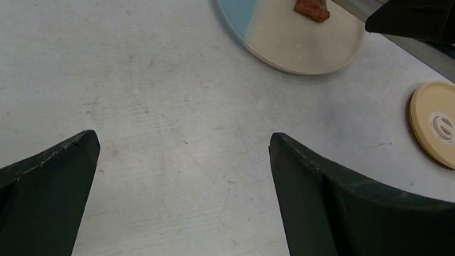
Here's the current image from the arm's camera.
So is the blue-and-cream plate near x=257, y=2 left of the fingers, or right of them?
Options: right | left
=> right
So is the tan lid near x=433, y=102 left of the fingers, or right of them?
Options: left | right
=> right
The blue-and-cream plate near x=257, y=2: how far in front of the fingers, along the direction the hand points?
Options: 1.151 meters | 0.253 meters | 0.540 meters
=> 0.253 meters
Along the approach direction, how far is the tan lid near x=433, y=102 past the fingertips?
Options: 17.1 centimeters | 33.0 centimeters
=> 17.1 centimeters
